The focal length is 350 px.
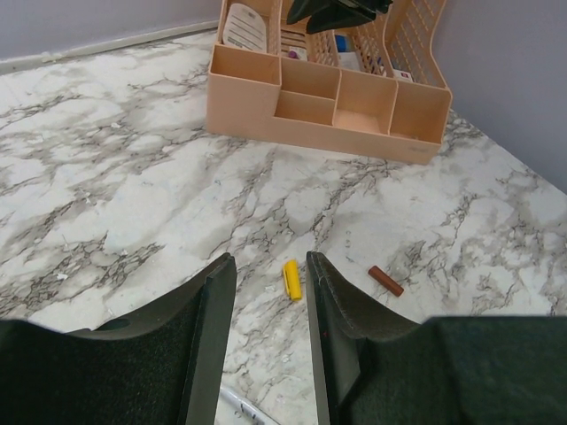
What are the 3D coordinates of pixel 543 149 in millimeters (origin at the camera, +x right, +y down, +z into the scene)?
(428, -113, 573)

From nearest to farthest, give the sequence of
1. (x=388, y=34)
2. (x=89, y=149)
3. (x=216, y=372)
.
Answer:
(x=216, y=372)
(x=89, y=149)
(x=388, y=34)

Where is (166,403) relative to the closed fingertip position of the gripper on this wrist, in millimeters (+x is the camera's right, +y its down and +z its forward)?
(-16, 17, -83)

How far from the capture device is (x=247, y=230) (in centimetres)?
38.4

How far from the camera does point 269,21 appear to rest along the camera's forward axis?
619mm

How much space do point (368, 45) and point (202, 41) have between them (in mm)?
278

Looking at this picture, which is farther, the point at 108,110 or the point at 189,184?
the point at 108,110

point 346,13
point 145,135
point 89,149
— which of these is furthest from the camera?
point 145,135

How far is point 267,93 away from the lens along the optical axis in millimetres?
408

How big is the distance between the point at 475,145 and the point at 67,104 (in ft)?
1.994

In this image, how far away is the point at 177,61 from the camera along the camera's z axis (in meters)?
0.531

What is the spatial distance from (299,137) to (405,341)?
1.455ft

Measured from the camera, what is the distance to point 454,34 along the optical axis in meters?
0.592

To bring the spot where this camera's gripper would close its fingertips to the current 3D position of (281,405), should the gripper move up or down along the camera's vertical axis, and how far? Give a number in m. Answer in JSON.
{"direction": "down", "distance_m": 0.141}

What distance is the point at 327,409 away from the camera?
0.086m

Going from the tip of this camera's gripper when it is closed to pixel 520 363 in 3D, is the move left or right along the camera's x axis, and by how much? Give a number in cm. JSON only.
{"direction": "right", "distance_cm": 2.8}

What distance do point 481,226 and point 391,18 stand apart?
0.423m

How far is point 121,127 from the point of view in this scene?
43.0cm

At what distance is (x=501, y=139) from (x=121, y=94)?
24.51 inches

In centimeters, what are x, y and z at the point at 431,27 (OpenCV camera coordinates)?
(22.6, -29.6, 53.9)

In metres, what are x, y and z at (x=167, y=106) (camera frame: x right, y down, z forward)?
(-0.161, -0.150, 0.469)

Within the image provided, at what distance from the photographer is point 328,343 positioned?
82mm

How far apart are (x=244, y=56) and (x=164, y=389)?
438mm

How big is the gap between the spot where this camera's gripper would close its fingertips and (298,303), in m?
0.211

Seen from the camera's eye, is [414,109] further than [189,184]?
Yes

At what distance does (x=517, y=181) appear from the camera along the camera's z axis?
546 millimetres

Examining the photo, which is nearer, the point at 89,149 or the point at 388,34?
the point at 89,149
